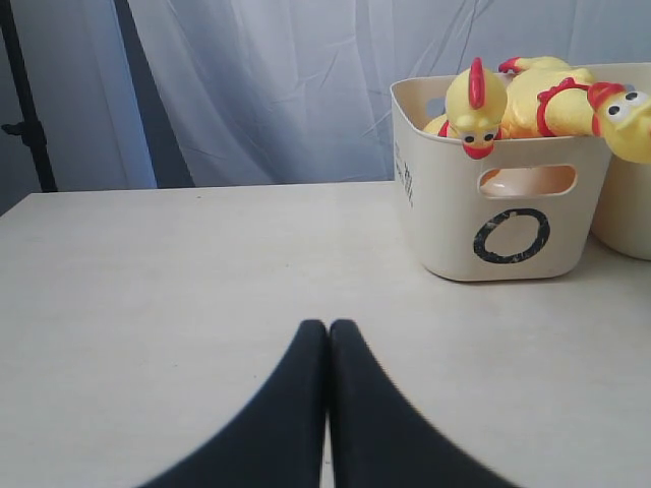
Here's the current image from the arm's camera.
The spot at (x=554, y=156) — depth? (Unit: meters) 0.401
Estimate the camera's range to the spot at (x=172, y=260). (Unit: meters) 0.542
Estimate the distance between the camera and the spot at (x=137, y=174). (Unit: meters) 1.042
